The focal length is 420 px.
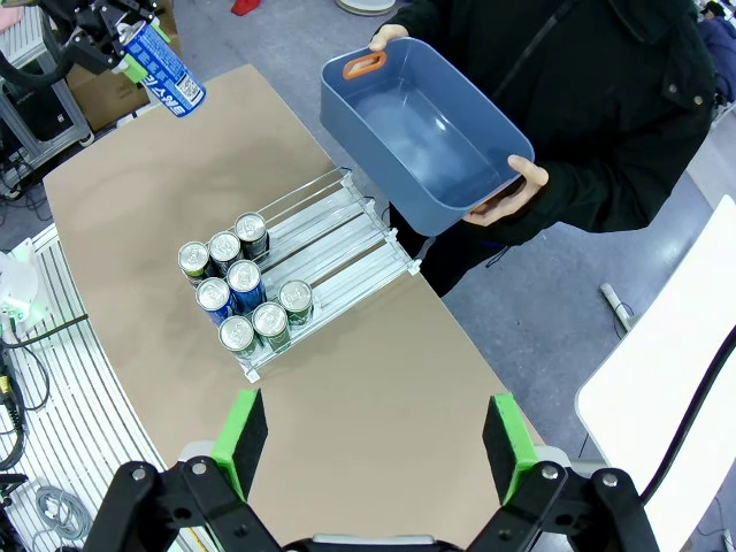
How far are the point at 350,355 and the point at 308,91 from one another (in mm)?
1713

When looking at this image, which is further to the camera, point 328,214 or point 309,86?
point 309,86

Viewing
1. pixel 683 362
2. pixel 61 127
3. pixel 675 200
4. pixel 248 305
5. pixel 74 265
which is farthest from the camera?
pixel 675 200

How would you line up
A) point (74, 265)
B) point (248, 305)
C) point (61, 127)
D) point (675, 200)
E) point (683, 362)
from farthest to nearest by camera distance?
point (675, 200) → point (61, 127) → point (683, 362) → point (74, 265) → point (248, 305)

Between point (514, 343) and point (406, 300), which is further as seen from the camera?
point (514, 343)

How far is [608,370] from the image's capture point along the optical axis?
80.3 cm

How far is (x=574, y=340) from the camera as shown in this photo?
182.0 centimetres

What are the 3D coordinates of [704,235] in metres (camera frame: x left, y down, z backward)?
(-1.066, -0.163, -0.986)

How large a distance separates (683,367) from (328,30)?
2.434 metres

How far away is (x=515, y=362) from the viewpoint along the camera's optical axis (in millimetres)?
1753

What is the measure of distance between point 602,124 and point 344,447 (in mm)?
675

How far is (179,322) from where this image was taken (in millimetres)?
708

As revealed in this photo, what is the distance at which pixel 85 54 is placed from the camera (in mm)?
293

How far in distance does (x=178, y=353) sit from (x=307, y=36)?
2.144 meters

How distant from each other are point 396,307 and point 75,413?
2.448ft

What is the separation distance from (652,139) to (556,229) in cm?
160.1

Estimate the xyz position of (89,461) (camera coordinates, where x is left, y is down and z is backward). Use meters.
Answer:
(0.607, 0.383, -0.705)

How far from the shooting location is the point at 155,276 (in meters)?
0.726

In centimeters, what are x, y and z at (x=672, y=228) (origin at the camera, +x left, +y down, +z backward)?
(-197.0, -37.8, -213.3)

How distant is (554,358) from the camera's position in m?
1.781

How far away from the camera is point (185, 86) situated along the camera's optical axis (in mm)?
415

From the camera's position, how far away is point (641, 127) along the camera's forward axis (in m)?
0.498
